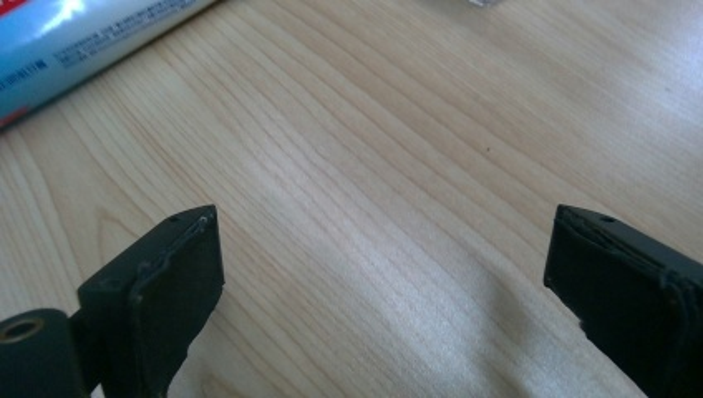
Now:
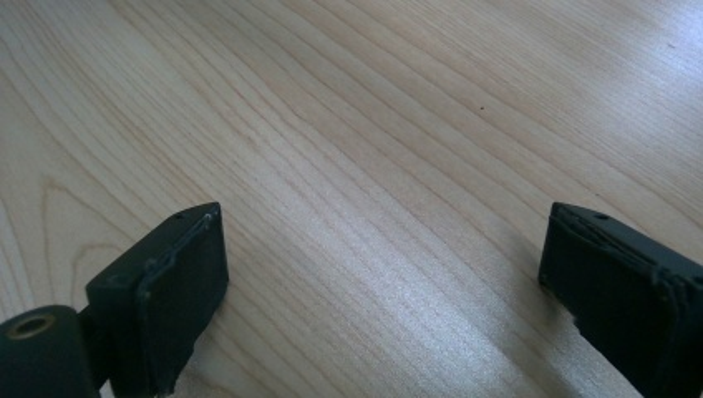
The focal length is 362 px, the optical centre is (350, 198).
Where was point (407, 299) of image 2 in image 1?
[416, 327]
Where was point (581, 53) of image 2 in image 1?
[582, 96]
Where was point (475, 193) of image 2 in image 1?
[479, 230]
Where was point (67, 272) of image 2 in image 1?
hidden
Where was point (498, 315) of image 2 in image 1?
[497, 344]
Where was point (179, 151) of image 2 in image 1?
[215, 187]
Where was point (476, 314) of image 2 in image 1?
[478, 342]
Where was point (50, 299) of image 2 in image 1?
hidden
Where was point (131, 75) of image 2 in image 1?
[171, 114]
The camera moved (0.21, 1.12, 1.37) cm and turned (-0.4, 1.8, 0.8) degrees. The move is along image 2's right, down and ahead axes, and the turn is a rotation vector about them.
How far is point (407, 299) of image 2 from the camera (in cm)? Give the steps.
Match in image 1: (416, 327)
Lens distortion: small
With the camera's turn undone = (416, 327) rotated by (0.4, -1.8, -0.8) degrees = (406, 323)
Disparity in y = 323 - 299 = 24 px
Pixels from centre = 323 - 198 = 125 px
Depth = (focal length * move down - pixels from centre * move ahead) / disparity = (362 * 1.12 - 125 * 1.37) / 24 = (405.44 - 171.25) / 24 = 234.19 / 24 = 9.8 cm
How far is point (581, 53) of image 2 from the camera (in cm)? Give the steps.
Match in image 1: (582, 96)
Lens distortion: small
With the camera's turn undone = (582, 96) rotated by (0.4, -1.8, -0.8) degrees = (565, 92)
Disparity in y = 92 - 53 = 39 px
Pixels from centre = 92 - 198 = -106 px
Depth = (focal length * move down - pixels from centre * move ahead) / disparity = (362 * 1.12 - (-106) * 1.37) / 39 = (405.44 - (-145.22)) / 39 = 550.66 / 39 = 14.1 cm
